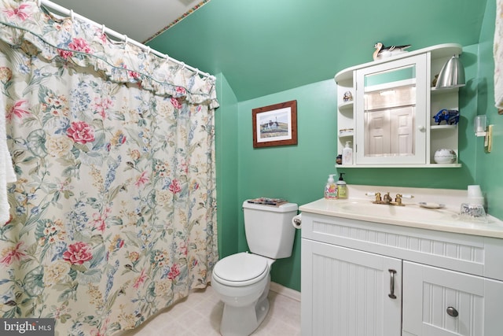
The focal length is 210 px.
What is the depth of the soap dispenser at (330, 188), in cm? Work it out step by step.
Opposite edges: (330, 174), (330, 199)
True size ≈ 17.7 cm
Apparent size = 199 - 174 = 25 px
Distance = focal length · true size / apparent size = 210 · 17.7 / 25 = 148.7 cm
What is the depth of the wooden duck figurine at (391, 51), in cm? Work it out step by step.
Opposite edges: (372, 55), (410, 45)
True size ≈ 24.2 cm
Apparent size = √((410 - 372)² + (55 - 45)²) = 39 px
Distance = focal length · true size / apparent size = 210 · 24.2 / 39 = 130.3 cm
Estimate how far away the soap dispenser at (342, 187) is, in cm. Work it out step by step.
Opposite edges: (341, 172), (342, 199)
True size ≈ 18.7 cm
Apparent size = √((342 - 341)² + (199 - 172)²) = 27 px
Distance = focal length · true size / apparent size = 210 · 18.7 / 27 = 145.4 cm
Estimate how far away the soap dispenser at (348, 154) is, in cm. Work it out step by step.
Opposite edges: (347, 141), (347, 164)
True size ≈ 16.4 cm
Apparent size = 164 - 141 = 23 px
Distance = focal length · true size / apparent size = 210 · 16.4 / 23 = 149.7 cm
